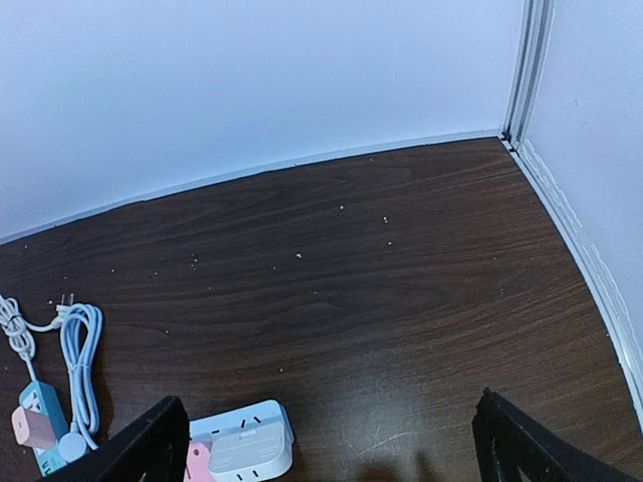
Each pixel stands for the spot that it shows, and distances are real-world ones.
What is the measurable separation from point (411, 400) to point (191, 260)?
12.24 inches

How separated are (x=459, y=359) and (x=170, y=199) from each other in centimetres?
46.2

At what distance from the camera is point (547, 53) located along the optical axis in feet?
1.185

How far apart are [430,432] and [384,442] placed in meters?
0.042

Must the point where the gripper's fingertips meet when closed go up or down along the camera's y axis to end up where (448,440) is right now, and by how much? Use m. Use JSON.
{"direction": "down", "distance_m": 0.124}

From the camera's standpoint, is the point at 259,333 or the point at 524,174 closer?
the point at 259,333

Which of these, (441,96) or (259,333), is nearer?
(259,333)

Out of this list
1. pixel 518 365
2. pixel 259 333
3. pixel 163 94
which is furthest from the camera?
pixel 163 94

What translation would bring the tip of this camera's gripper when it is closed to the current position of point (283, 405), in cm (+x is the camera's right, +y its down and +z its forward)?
(-4.2, 10.3, 20.4)

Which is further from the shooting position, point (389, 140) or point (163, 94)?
point (389, 140)

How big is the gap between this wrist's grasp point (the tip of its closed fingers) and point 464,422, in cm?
23.6

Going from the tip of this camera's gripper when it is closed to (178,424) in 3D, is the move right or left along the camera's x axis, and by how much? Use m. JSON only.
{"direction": "left", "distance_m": 0.046}

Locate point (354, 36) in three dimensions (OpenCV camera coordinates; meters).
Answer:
(0.035, -0.255, 0.378)

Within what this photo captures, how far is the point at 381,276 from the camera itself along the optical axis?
1.197 feet

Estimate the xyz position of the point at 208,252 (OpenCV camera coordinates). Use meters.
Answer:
(-0.152, 0.018, 0.422)

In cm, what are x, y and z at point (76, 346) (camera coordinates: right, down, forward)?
(-32.3, 14.0, 34.4)

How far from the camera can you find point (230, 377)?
12.56 inches

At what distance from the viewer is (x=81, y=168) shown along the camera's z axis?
46.7 centimetres

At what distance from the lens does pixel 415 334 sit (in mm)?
320

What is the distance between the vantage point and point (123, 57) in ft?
1.141

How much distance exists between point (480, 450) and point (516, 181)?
16.64 inches

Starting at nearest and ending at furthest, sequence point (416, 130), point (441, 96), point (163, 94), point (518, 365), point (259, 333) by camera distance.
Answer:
point (518, 365)
point (259, 333)
point (163, 94)
point (441, 96)
point (416, 130)

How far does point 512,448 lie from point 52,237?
721 mm

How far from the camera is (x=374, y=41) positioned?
1.263 ft

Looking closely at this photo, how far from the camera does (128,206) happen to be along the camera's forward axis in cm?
51.0

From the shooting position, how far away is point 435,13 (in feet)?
1.166

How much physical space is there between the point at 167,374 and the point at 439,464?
291mm
